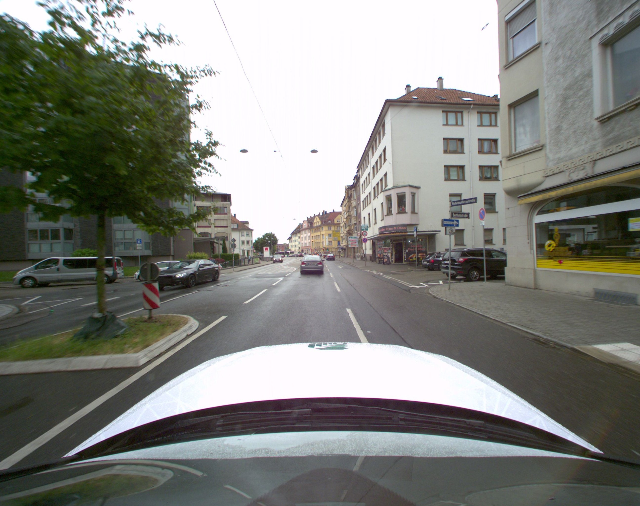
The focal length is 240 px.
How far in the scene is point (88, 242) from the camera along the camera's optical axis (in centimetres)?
2283

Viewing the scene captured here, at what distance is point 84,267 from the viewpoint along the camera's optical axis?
54.1ft

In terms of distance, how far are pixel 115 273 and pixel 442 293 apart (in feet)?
69.4

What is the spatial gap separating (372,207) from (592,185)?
26769mm

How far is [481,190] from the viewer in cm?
2435

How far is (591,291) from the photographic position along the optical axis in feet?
21.4

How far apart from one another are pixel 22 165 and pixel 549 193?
12.1 metres

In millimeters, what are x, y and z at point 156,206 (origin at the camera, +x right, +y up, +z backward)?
(-3491, 913, -4972)

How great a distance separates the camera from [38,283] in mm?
15618

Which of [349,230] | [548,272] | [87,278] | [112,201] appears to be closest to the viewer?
[112,201]

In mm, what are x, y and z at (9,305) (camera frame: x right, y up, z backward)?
(-11913, -2021, -9056)

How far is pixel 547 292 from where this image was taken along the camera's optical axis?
24.8 feet

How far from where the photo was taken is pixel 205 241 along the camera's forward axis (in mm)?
35374

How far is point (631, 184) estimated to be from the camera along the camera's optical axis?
18.4 feet

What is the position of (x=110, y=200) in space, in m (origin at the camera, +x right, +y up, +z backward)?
(-3.89, 0.92, -4.35)

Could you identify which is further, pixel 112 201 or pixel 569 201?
pixel 569 201

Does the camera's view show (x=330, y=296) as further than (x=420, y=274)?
No

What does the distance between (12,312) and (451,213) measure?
28.7 meters

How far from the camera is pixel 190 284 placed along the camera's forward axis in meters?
12.5

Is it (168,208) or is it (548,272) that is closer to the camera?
(168,208)

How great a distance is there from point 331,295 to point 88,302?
9.39m

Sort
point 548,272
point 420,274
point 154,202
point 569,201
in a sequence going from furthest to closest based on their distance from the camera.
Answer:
point 420,274
point 569,201
point 548,272
point 154,202

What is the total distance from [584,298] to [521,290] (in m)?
1.80
